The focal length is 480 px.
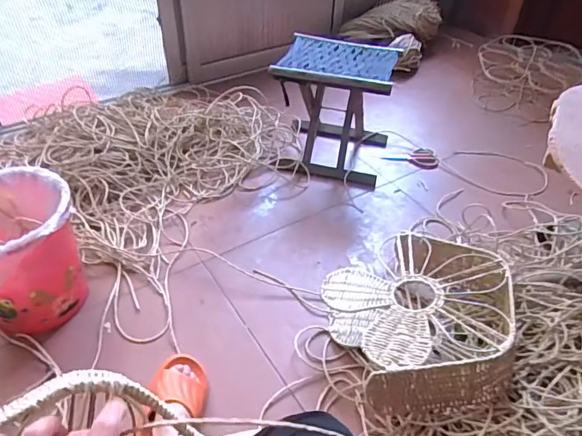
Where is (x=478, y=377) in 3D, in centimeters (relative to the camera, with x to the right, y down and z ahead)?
(29.6, 25.3, 75.8)

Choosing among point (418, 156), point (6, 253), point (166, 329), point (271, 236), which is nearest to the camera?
point (6, 253)

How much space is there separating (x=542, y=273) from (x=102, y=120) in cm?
113.8

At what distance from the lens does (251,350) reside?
0.944m

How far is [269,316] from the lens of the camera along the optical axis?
100.0 cm

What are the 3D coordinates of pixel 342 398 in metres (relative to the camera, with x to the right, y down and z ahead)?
(0.093, 0.329, 0.867)

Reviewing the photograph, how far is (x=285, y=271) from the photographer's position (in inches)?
43.03

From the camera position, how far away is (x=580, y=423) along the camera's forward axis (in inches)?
28.65

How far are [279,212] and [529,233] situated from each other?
60.4cm

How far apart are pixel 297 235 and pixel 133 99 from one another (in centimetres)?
75.0

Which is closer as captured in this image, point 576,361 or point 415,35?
point 576,361

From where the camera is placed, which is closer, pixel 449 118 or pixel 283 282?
pixel 283 282

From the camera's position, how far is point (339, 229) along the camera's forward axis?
3.977 ft

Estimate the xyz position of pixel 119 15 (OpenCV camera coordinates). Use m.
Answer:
(-0.884, -1.040, 2.433)

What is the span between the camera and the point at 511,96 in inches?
63.16

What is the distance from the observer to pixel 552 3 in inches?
67.26

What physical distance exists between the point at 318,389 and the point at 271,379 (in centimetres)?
8.9

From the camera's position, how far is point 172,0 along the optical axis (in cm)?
146.5

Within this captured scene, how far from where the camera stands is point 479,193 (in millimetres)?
1292

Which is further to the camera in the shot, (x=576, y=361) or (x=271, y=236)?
(x=271, y=236)

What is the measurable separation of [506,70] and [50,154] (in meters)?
1.439

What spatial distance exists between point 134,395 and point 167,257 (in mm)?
722

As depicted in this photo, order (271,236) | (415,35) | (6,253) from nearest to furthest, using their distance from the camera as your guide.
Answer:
(6,253) → (271,236) → (415,35)
